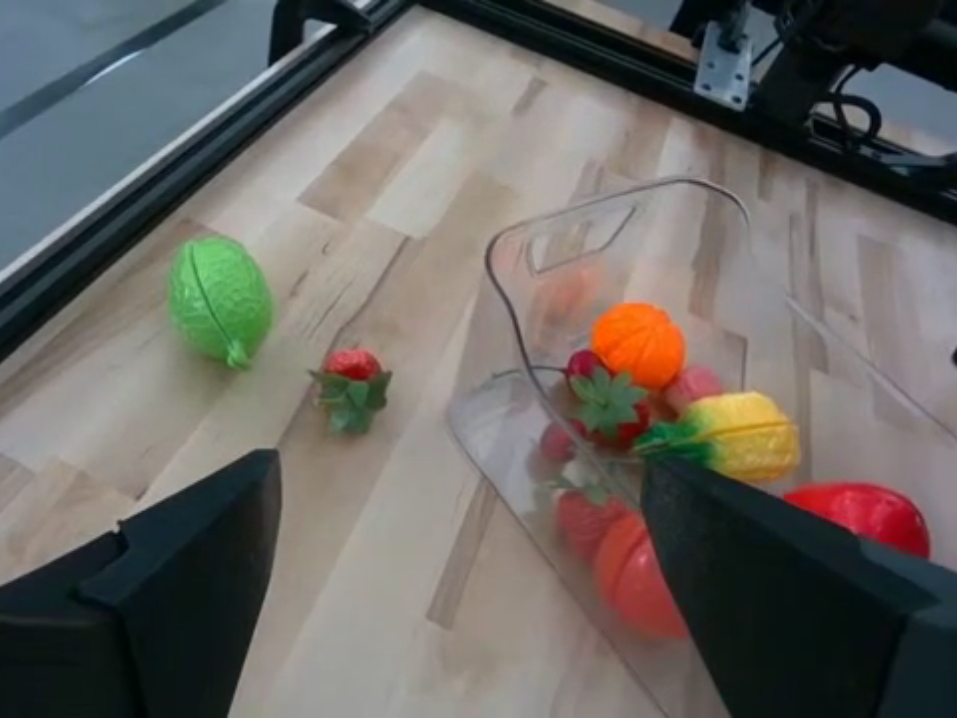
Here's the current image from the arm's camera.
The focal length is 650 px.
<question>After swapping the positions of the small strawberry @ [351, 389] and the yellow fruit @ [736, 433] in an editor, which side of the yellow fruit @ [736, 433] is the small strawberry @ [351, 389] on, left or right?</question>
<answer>right</answer>
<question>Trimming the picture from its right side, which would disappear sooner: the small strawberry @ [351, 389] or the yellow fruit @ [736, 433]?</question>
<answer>the yellow fruit</answer>
